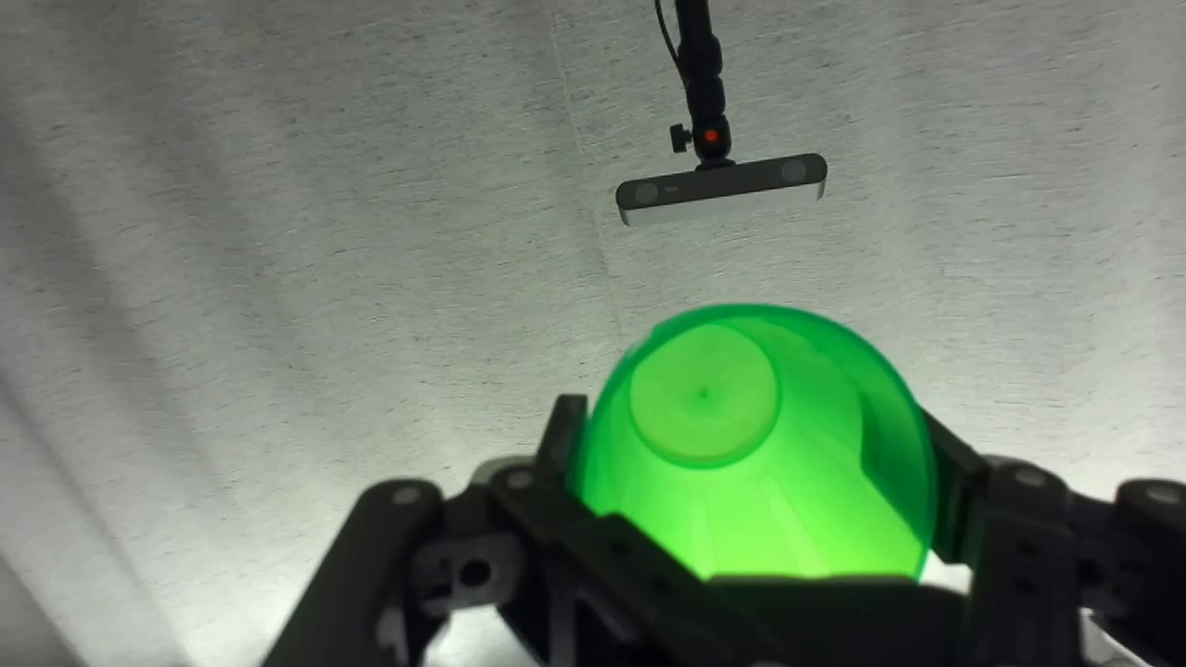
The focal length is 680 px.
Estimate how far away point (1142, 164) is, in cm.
93.7
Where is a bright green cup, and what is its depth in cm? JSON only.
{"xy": [755, 447], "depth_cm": 16.5}
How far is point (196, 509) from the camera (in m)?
1.349
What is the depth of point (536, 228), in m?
1.045
